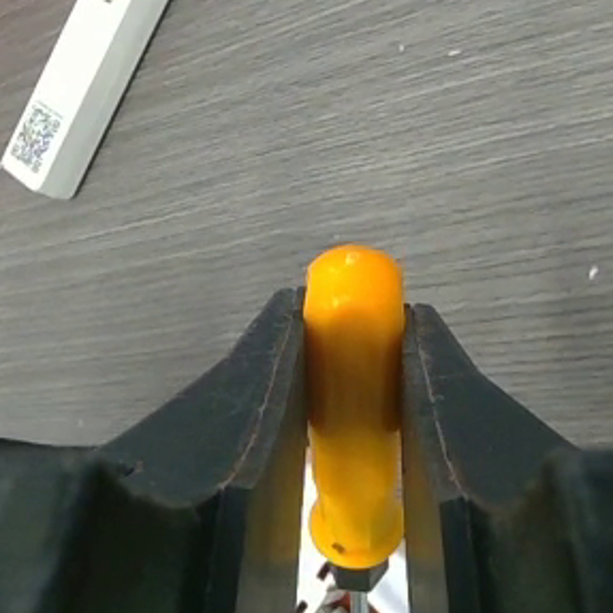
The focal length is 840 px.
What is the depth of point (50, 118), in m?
0.364
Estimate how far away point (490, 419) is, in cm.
9.0
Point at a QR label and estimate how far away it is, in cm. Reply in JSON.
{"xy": [37, 131], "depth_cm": 36.6}
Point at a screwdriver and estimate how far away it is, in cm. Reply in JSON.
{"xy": [355, 289], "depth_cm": 12.3}
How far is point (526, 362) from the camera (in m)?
0.247
